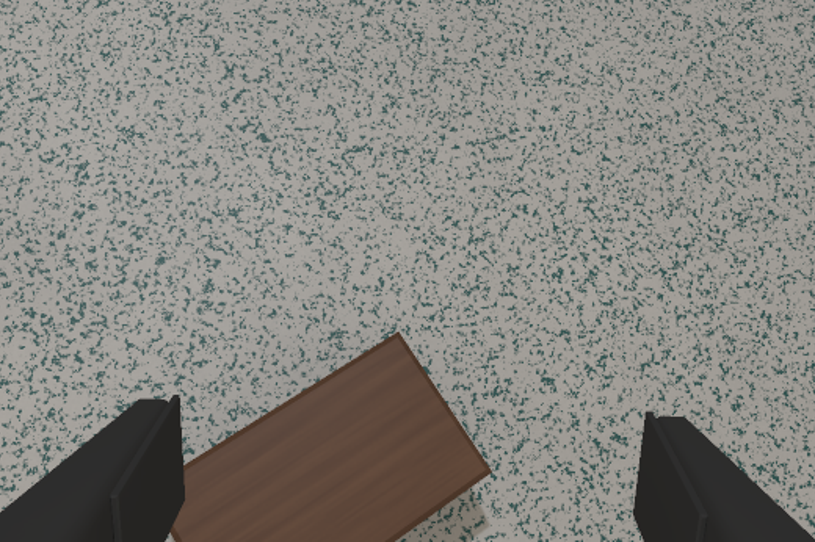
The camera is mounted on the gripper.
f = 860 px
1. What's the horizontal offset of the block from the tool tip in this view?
Left 0.6 inches.
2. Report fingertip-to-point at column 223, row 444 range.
2.5 inches.
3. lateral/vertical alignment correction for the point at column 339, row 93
Left 0.8 inches, up 1.5 inches.
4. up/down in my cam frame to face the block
Down.
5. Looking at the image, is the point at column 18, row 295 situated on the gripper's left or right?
Left.
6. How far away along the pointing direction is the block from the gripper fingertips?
1.8 inches.
